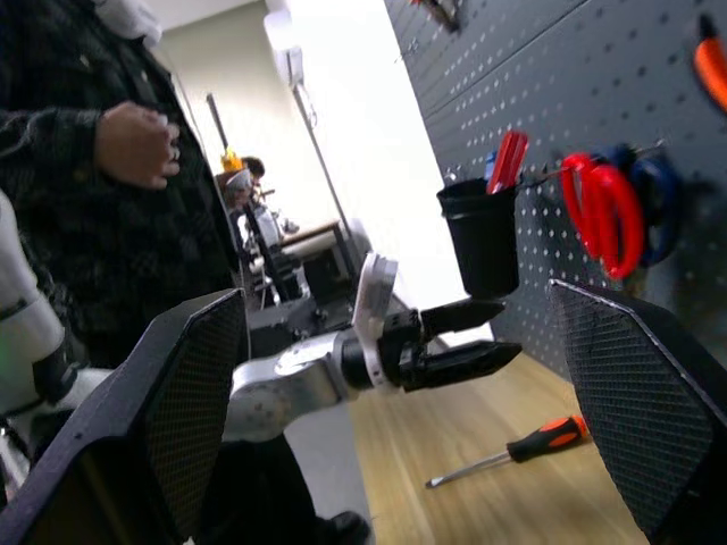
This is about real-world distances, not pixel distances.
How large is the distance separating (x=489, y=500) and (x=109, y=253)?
701 millimetres

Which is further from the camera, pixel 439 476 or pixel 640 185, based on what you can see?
pixel 439 476

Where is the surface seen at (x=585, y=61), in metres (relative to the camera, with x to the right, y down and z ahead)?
(0.167, -0.156, 0.330)

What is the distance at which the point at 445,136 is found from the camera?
2.173 ft

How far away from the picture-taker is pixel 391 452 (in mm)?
604

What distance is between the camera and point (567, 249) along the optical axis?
450 mm

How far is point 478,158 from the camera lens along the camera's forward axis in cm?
57.2

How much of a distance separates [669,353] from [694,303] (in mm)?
307

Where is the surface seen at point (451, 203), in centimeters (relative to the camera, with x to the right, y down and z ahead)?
(9.2, -6.8, 45.0)

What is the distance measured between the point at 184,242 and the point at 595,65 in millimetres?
734

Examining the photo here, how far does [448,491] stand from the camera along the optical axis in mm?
489

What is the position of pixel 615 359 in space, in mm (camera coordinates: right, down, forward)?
(45, 16, 79)

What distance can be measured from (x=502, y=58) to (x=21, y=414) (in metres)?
0.510

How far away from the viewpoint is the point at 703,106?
10.02 inches

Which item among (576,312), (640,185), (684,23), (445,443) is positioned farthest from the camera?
(445,443)

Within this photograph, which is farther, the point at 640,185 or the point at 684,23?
the point at 640,185

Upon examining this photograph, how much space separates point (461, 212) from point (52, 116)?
0.561 meters

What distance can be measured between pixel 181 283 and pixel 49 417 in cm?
53.3

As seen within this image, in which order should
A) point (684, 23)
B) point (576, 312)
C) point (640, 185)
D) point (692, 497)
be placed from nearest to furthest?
point (692, 497)
point (576, 312)
point (684, 23)
point (640, 185)

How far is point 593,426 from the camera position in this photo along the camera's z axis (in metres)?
0.088

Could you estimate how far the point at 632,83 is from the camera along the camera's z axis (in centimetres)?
29.6

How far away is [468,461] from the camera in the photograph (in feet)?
1.710

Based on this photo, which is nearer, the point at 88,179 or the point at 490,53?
the point at 490,53
